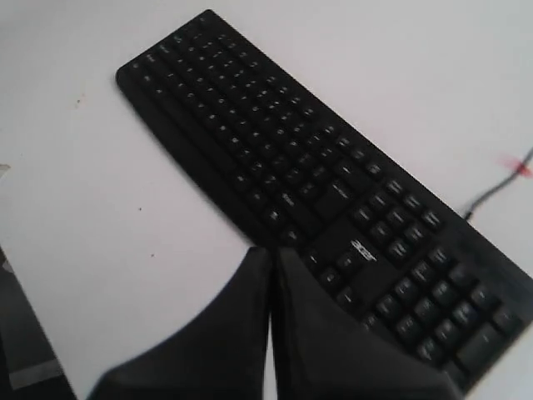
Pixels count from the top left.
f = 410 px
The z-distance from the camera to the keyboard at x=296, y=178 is 37 centimetres.
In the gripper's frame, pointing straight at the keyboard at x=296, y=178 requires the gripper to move down.
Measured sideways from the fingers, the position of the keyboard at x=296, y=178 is 3 centimetres to the right.
